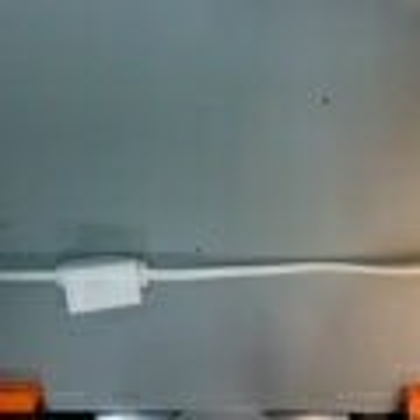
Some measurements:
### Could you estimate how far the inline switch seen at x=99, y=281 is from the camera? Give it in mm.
Approximately 328 mm

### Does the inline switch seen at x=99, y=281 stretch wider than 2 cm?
Yes

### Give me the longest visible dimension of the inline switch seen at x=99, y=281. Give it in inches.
Approximately 1.9 in

